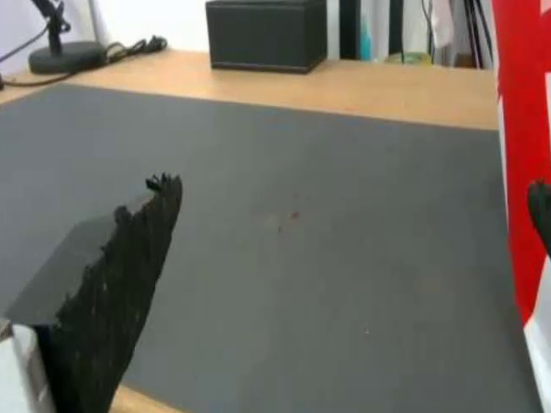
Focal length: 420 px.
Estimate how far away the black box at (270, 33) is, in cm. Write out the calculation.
True size ≈ 22.6 cm
Endpoints: (208, 33), (326, 33)
Size in pixels = 326 - 208 = 118 px
Distance from the camera = focal length × true size / size in pixels = 420 × 22.6 / 118 = 80.4 cm
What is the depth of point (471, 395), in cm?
23.8
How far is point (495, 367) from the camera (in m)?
0.251
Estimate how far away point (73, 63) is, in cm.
84.0
